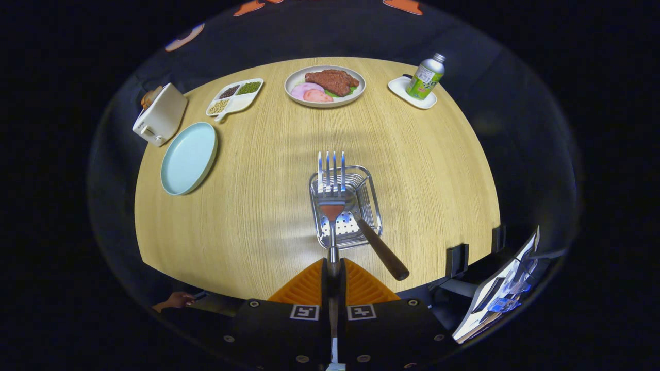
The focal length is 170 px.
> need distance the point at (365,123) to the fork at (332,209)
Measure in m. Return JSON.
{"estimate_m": 0.272}
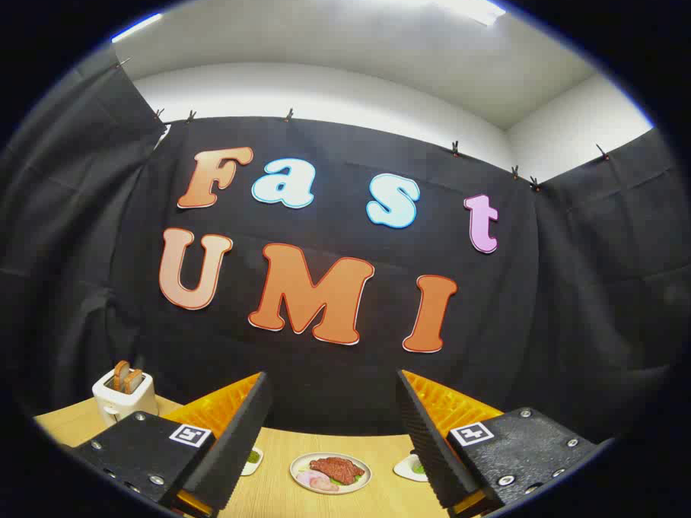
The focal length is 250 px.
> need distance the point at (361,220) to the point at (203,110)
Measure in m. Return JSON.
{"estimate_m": 1.260}
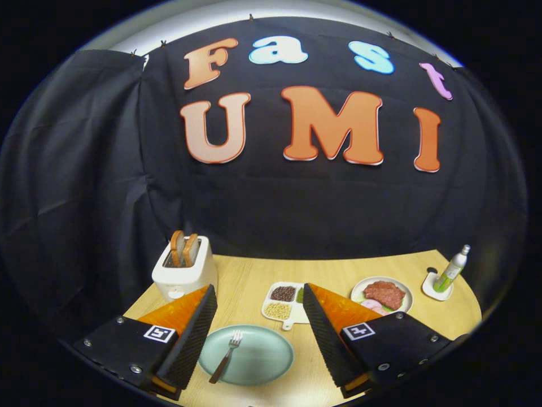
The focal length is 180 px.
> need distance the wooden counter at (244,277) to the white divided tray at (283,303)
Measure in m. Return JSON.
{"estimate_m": 0.191}
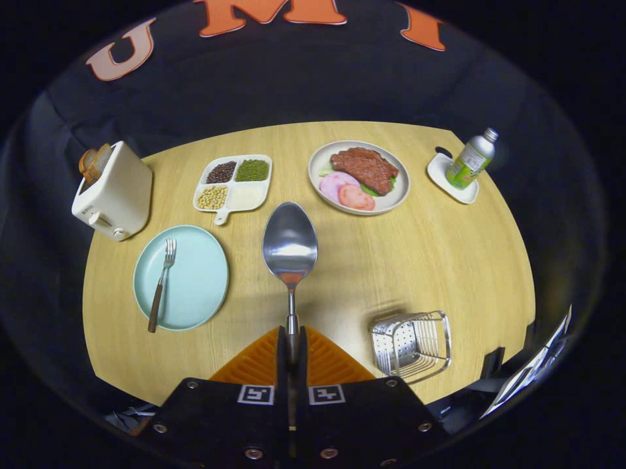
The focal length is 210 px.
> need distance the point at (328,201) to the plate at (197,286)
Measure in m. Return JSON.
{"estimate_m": 0.289}
